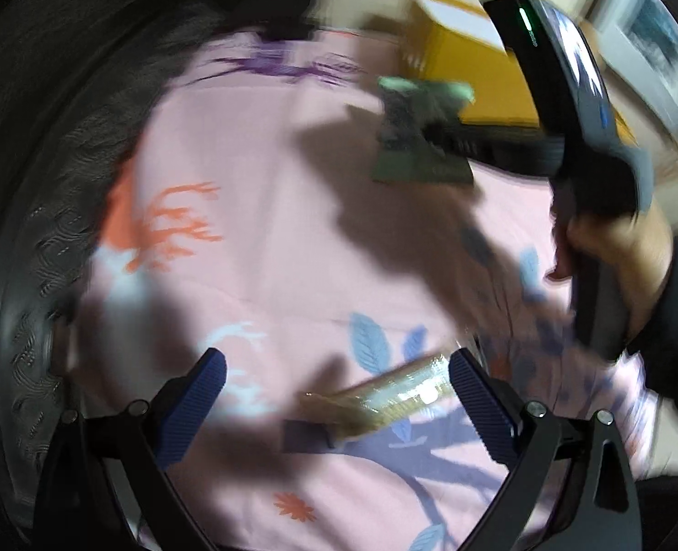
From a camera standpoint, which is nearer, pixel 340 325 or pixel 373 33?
pixel 340 325

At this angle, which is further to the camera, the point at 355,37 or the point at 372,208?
the point at 355,37

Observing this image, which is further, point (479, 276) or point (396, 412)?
point (479, 276)

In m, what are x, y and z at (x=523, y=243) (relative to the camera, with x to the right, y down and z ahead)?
(0.181, -0.031, 0.233)

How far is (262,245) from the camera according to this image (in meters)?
0.208

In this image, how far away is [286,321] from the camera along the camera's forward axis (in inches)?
7.46

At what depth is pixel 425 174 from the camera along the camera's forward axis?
216mm

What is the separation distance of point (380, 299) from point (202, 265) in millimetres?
131

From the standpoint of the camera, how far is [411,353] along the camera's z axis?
19.1cm

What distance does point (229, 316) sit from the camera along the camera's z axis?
17.9 centimetres

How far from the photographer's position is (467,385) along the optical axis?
94mm

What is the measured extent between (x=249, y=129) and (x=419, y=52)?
19.6 centimetres

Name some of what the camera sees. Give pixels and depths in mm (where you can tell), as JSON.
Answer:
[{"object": "clear-wrapped tan snack bar", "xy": [382, 401]}, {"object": "box", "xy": [469, 75], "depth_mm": 195}]

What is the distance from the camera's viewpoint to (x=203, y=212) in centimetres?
21.2

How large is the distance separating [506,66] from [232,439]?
1.243 ft

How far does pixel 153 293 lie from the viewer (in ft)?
0.584

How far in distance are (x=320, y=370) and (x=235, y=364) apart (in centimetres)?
5.6

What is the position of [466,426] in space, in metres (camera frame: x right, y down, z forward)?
(0.097, 0.115, 0.175)
